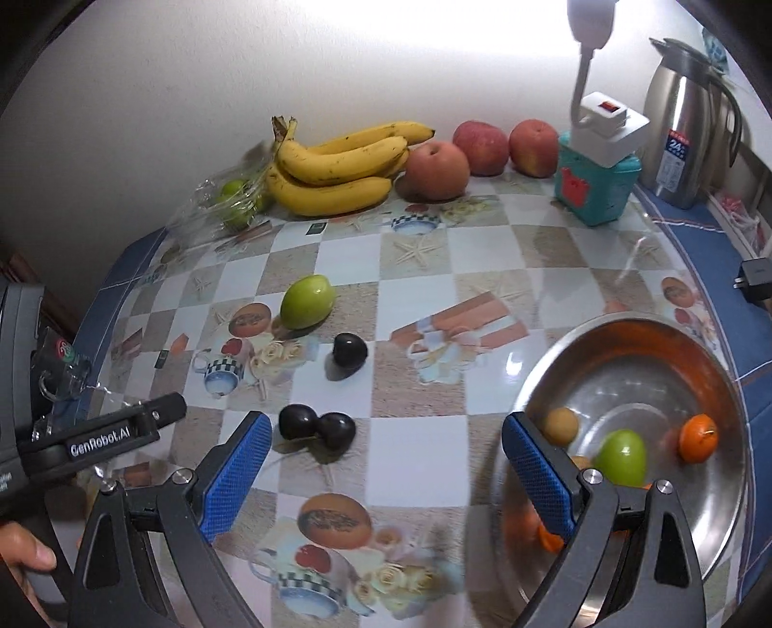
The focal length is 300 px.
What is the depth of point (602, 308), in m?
0.202
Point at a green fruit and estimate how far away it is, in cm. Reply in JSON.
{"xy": [622, 456], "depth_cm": 12.0}
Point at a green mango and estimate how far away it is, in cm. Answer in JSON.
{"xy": [308, 301], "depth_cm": 23.0}
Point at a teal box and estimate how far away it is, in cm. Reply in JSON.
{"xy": [596, 188], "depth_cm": 21.3}
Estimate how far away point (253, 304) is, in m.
0.286
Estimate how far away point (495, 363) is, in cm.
20.3
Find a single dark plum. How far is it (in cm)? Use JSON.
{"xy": [351, 351], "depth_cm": 21.0}
